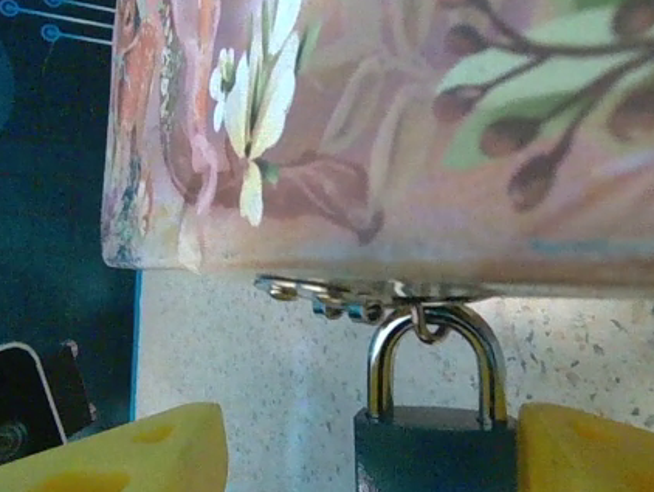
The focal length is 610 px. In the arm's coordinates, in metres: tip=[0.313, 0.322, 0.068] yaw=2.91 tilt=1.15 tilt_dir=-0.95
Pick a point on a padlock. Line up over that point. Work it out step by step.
Padlock: pixel (437, 469)
Where the gripper would land: (373, 428)
Offset right in the picture ≈ 0.008 m
Offset up in the picture ≈ -0.005 m
Picture right, in the arm's axes = (cos(yaw), sin(yaw)) = (cos(2.91), sin(2.91)) = (-0.973, 0.230)
Picture up, in the arm's axes = (-sin(yaw), cos(yaw)) = (-0.230, -0.973)
Move = offset right * picture right + offset up * picture up = 0.008 * (-0.973, 0.230) + (-0.005) * (-0.230, -0.973) = (-0.007, 0.007) m
Goal = tip + move = (0.313, 0.322) + (-0.007, 0.007) = (0.306, 0.329) m
Distance to move = sqrt((-0.007)^2 + 0.007^2) = 0.010 m
Lined up already (within 0.02 m)? 0.010 < 0.02, so yes
